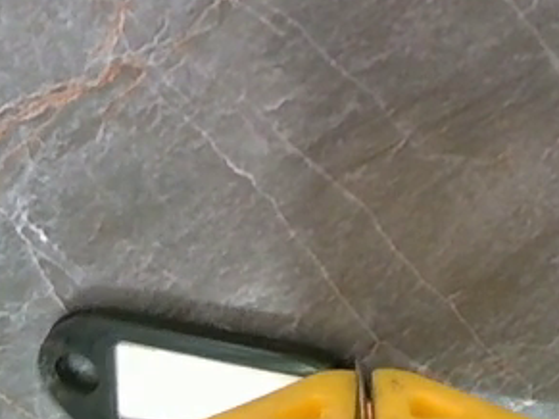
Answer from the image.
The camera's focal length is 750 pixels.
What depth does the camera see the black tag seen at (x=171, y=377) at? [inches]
4.3

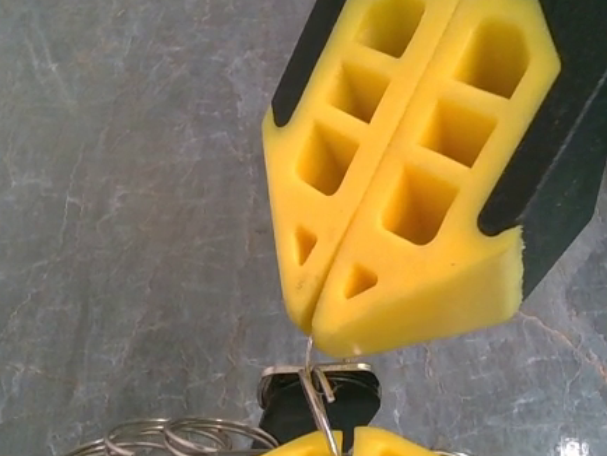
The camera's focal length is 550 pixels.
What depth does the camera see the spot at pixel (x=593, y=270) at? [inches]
13.2

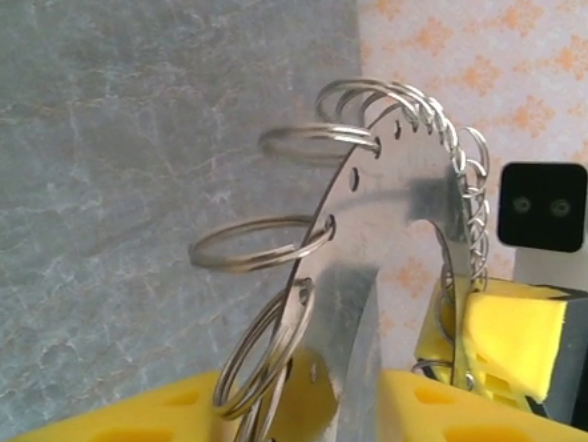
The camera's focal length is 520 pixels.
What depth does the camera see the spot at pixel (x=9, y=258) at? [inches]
10.9

